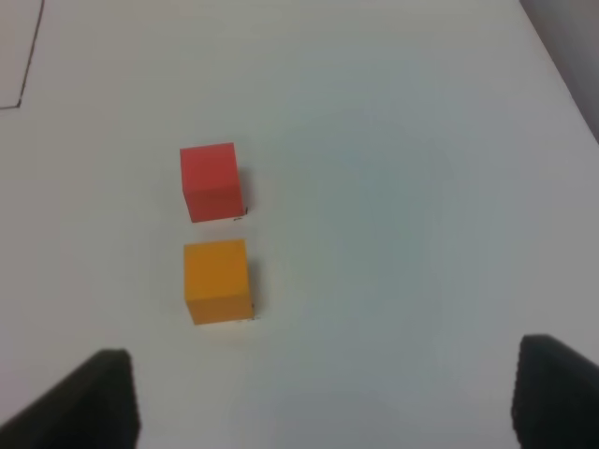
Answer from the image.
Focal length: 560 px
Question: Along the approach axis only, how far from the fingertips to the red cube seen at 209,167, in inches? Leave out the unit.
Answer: 11.4

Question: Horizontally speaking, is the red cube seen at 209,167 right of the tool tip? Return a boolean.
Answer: False

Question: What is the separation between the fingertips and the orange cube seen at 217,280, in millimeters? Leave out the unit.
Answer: 241

